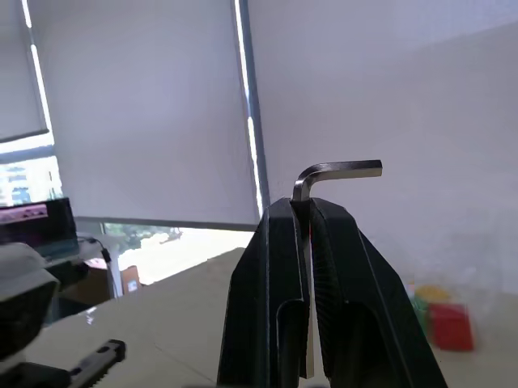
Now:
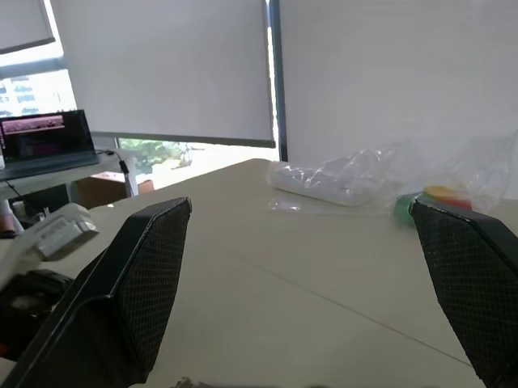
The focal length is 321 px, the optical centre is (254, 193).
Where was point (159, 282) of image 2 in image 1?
on the gripper
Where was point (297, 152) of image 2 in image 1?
hidden
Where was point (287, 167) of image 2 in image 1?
hidden
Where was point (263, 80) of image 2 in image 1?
[246, 167]
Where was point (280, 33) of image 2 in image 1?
[260, 126]
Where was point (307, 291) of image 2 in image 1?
out of view
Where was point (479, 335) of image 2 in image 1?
on the gripper
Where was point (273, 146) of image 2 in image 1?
hidden
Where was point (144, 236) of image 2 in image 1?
on the gripper
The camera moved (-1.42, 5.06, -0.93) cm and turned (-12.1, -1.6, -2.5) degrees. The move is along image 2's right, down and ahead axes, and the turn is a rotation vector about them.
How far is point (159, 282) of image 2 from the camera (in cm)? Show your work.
In image 1: it moves with the camera, so can't triangulate
Depth by eye: about 7.3 cm
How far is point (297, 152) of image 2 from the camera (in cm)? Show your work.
In image 1: hidden, so can't triangulate
Depth by eye: about 89.2 cm
